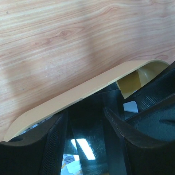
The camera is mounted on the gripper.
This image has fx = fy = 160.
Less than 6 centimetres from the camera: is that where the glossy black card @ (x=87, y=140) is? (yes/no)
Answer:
no
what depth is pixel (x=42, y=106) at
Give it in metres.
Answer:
roughly 0.147 metres
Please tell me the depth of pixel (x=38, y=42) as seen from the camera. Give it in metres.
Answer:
roughly 0.147 metres
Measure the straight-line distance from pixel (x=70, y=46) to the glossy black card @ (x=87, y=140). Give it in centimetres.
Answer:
roughly 9.6 centimetres
